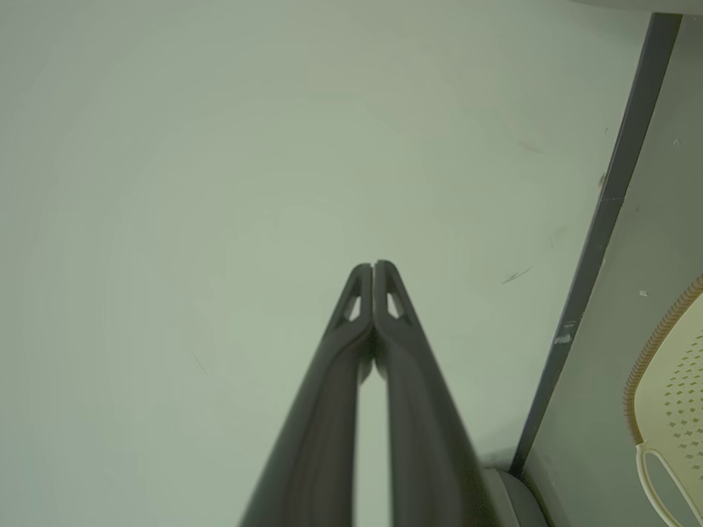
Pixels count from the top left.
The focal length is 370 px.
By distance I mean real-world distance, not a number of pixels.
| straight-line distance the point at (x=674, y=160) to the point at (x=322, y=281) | 53.5 centimetres |
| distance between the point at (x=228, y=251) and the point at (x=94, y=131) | 23.2 centimetres |
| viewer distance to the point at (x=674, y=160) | 47.1 centimetres |
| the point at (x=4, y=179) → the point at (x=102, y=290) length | 20.6 centimetres |
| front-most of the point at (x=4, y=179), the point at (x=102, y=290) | The point at (x=4, y=179) |
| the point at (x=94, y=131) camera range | 44.5 centimetres |
